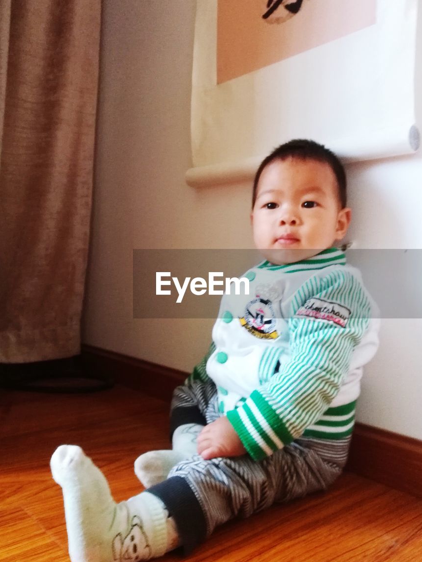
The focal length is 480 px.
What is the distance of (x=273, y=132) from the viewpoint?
2.98ft

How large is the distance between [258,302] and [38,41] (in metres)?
0.90

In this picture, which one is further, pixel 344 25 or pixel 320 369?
pixel 344 25

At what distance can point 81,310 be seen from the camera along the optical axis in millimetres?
1347

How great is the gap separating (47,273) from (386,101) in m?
0.92

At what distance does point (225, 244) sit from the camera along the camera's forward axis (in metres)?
1.02

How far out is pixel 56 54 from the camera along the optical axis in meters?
1.23

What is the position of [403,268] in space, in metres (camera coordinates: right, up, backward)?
(0.30, 0.02, -0.75)

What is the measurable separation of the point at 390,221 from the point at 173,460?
19.5 inches

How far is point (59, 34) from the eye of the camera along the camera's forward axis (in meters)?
1.23

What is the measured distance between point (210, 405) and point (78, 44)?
981 mm

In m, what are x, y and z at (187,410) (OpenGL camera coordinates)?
(-0.04, -0.24, -0.90)

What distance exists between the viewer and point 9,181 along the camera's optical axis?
1.19m

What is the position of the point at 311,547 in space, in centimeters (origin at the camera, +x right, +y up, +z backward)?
(12, -32, -58)

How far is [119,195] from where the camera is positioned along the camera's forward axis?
1.29 m

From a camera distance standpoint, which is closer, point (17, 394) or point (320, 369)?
point (320, 369)

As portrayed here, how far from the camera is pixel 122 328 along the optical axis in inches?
50.9

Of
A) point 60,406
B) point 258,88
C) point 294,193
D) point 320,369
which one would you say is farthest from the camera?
point 60,406

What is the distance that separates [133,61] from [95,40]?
0.14m

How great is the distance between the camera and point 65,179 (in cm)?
127

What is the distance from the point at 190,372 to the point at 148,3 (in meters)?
0.91

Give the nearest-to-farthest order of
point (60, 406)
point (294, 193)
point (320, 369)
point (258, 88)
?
1. point (320, 369)
2. point (294, 193)
3. point (258, 88)
4. point (60, 406)
